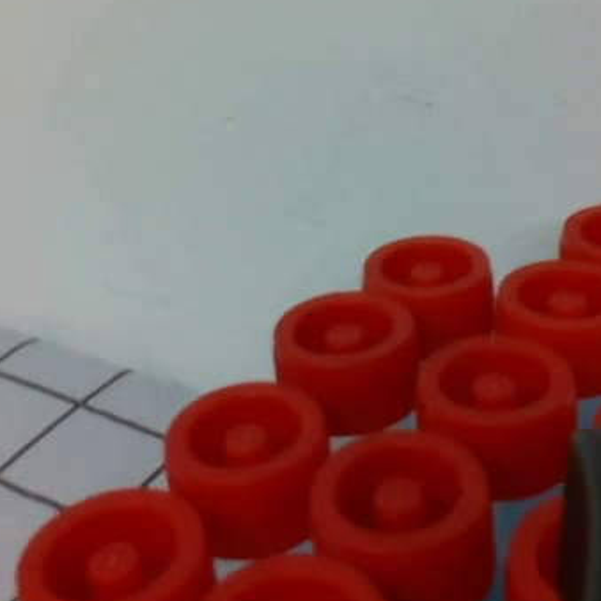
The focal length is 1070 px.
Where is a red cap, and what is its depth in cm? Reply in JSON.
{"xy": [121, 561], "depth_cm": 17.8}
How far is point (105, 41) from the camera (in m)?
0.366
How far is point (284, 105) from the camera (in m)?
0.335
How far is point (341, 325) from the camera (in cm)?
21.0
